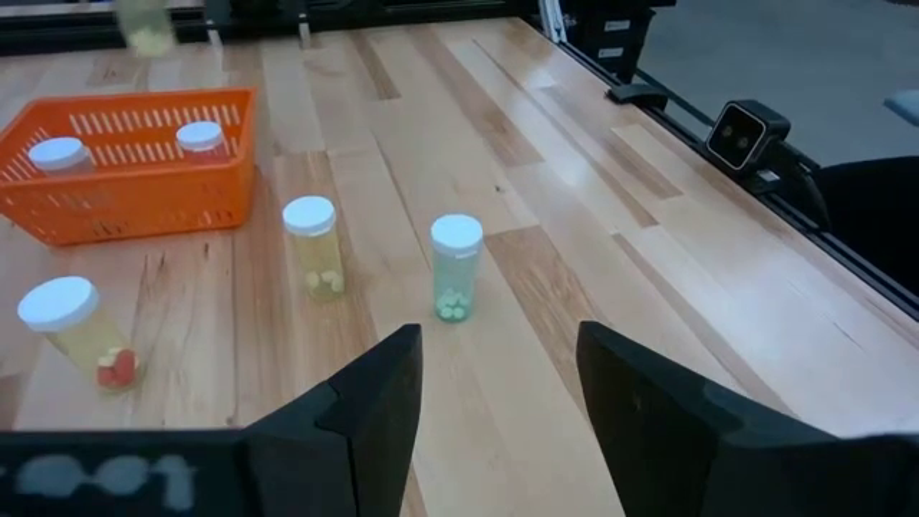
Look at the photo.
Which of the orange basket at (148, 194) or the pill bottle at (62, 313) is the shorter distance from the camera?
Looks like the pill bottle.
